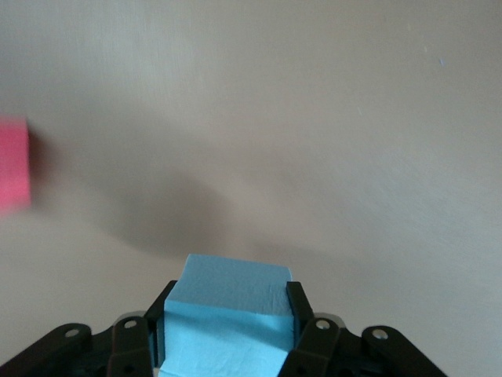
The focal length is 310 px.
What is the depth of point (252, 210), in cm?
25.5
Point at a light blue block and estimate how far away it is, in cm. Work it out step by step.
Location: (229, 317)
Endpoints: (165, 315), (292, 315)
Apparent span = 292 - 165 = 127 px
Physical span ≈ 5.2 cm
Depth = focal length × physical span / apparent span = 310 × 5.2 / 127 = 12.7 cm
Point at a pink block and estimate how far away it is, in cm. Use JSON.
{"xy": [14, 176], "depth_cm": 22.7}
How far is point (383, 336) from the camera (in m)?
0.105
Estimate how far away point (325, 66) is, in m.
0.227
